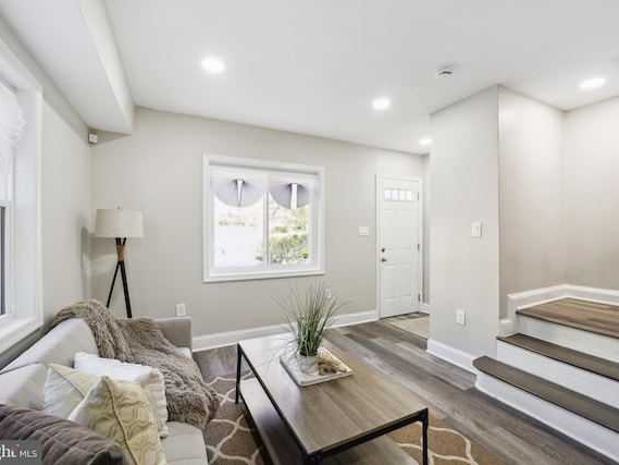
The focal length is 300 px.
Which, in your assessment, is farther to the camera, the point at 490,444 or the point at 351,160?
the point at 351,160

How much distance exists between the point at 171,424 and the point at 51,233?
1.44m

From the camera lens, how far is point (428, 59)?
7.15 feet

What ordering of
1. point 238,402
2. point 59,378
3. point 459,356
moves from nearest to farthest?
point 59,378, point 238,402, point 459,356

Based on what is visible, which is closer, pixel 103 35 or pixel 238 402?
pixel 103 35

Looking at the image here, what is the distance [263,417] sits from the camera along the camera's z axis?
1839mm

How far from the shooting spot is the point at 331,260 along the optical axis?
3.94m

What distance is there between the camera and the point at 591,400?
1.91 meters

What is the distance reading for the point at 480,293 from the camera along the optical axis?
8.59ft

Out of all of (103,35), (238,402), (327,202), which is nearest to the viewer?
(103,35)

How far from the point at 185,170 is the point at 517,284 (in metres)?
3.37

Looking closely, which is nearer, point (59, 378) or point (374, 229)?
point (59, 378)

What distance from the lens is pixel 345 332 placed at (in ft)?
12.2

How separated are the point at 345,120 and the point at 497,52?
5.07ft

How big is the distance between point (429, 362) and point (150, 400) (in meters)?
2.55

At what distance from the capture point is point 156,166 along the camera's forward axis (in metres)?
3.04

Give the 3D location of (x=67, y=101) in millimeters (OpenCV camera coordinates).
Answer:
(-1737, -940, 2183)

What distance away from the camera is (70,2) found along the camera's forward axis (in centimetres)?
125

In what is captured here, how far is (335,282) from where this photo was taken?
3.96 meters

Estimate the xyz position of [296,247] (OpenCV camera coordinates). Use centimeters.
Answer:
(-17, 20, 388)

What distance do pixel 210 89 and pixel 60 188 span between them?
4.55 feet

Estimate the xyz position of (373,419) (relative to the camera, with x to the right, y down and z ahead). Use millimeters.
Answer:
(279, 811, 1290)

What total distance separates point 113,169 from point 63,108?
2.70 feet
